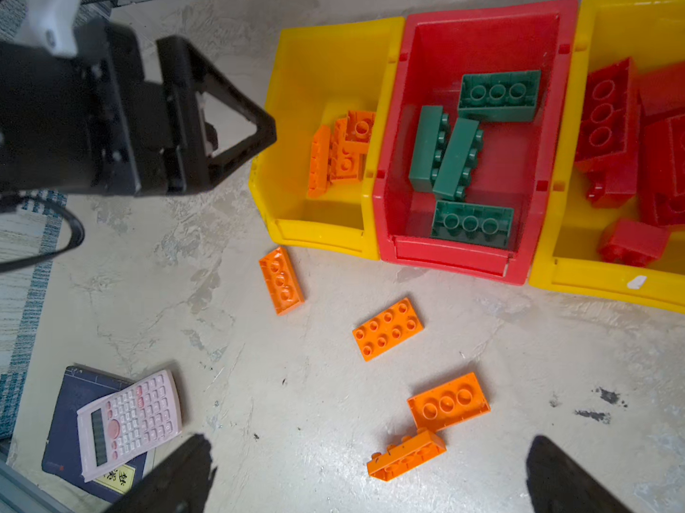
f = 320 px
<question>Estimate the distance between the camera and the red bricks at pixel (x=669, y=144). Answer in a sentence.</question>
<answer>The distance between the lens and the red bricks at pixel (x=669, y=144) is 8.2 inches.</answer>
<question>how far should the hand go to the side and up or down to be in front of the red bricks at pixel (x=669, y=144)
Answer in a sentence.</question>
<answer>Along its own axes, the gripper should go toward the red bricks at pixel (x=669, y=144) by 7.8 inches right and 2.6 inches up.</answer>
<question>In this image, is the dark green bricks at pixel (x=451, y=154) less than 6 inches from the tips of the fingers? Write 1 for yes and 0 for no.</question>
<answer>0</answer>
<question>How far left or right of the fingertips is the thin eight-stud plate at pixel (x=387, y=328)? Answer in a sentence.</question>
<answer>The left/right displacement of the thin eight-stud plate at pixel (x=387, y=328) relative to the tool tip is 0.8 inches right.</answer>
<question>What's the forward offset of the red bin at pixel (x=451, y=264) from the fingertips along the tool axis? Answer in a sentence.</question>
<answer>The along-axis distance from the fingertips to the red bin at pixel (x=451, y=264) works out to 7.1 inches.</answer>
<question>Exercise: find the lateral displacement from the fingertips to the red bin at pixel (x=451, y=264). Answer in a sentence.</question>
<answer>The left/right gap between the gripper fingers and the red bin at pixel (x=451, y=264) measures 2.8 inches right.</answer>
